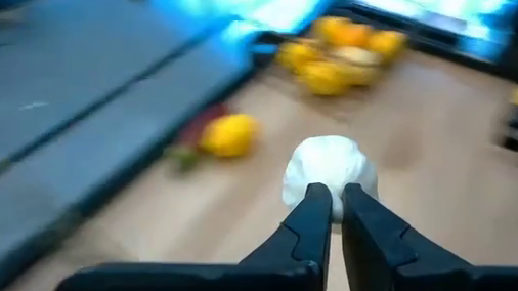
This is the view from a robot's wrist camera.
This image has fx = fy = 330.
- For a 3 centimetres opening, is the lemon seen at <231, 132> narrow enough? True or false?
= False
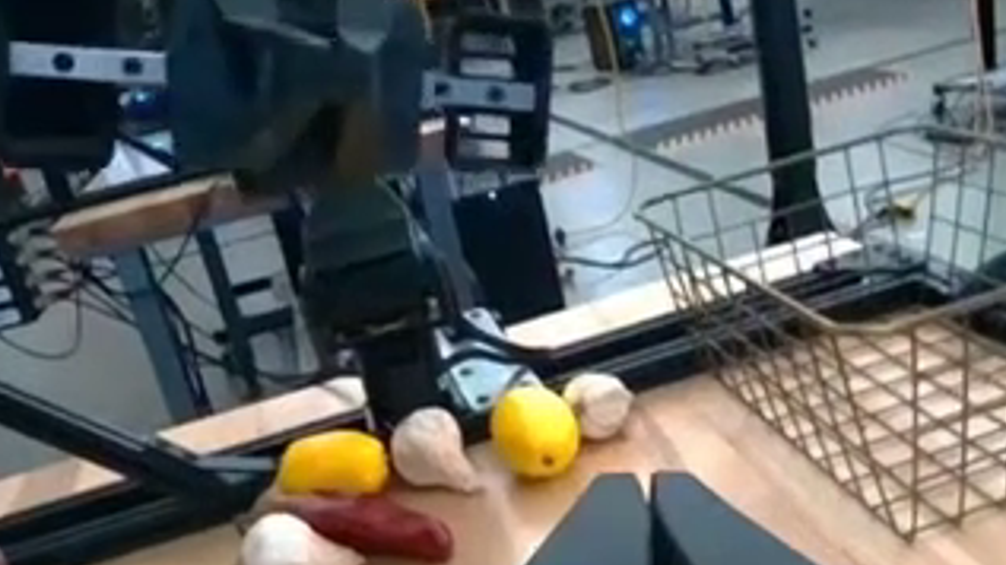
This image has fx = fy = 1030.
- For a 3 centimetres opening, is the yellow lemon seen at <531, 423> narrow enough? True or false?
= False
